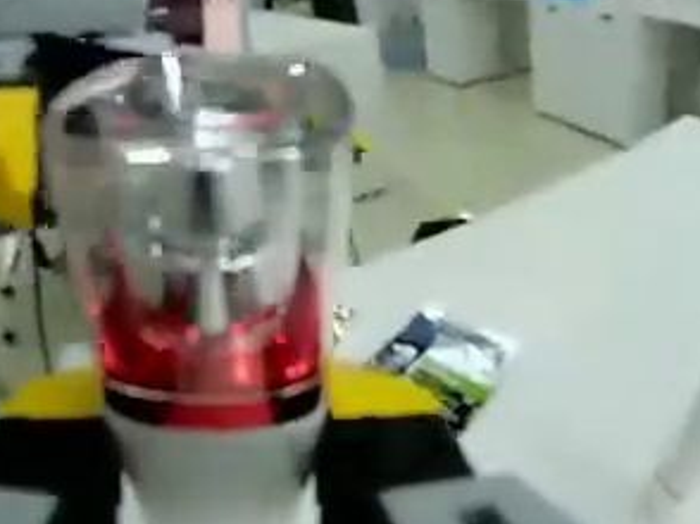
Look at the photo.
The surface at (289, 258) has a depth from the camera of 0.073 metres.
Looking at the surface at (141, 325) and the surface at (515, 184), the one further back is the surface at (515, 184).
Comparing the surface at (398, 122) with the surface at (405, 425), the object at greater depth is the surface at (398, 122).
Relative to the camera, the surface at (136, 389) sits at a depth of 0.077 metres.
The surface at (613, 113) is at a depth of 2.337 metres.
